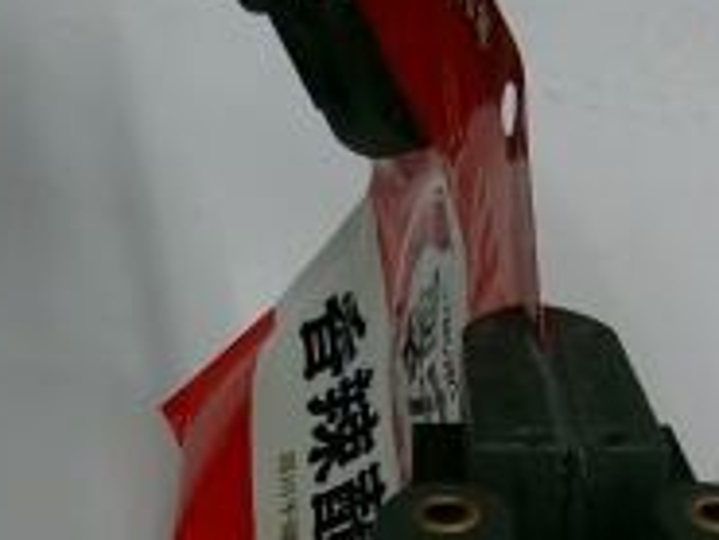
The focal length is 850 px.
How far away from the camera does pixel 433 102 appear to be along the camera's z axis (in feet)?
0.582

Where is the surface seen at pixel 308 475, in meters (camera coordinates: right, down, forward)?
(-0.012, 0.052, 0.215)

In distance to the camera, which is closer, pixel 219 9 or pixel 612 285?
pixel 612 285

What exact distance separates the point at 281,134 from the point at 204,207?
0.060 metres

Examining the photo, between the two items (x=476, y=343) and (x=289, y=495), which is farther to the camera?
(x=289, y=495)

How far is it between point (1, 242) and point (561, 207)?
249 mm

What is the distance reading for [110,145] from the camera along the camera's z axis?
389 millimetres

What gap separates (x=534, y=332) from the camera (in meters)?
0.110

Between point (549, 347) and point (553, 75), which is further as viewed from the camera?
point (553, 75)

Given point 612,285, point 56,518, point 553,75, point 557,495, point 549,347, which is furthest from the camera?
point 553,75

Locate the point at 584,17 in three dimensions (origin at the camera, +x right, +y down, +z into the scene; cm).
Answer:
(14.0, -15.6, 51.7)

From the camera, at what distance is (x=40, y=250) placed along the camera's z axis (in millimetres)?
350

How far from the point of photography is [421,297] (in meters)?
0.177

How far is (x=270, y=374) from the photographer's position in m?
0.242

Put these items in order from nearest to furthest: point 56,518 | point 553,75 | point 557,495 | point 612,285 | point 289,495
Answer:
point 557,495 < point 289,495 < point 56,518 < point 612,285 < point 553,75

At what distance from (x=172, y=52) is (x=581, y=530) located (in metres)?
0.395

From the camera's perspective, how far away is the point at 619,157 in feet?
1.458

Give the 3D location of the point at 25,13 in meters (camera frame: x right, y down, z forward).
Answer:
(-0.157, -0.122, 0.430)

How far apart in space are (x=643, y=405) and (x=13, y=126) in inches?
14.10

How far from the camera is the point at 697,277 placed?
0.400 m

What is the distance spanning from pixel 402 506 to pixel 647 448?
24 millimetres

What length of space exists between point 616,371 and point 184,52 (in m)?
0.378

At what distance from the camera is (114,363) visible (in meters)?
0.324
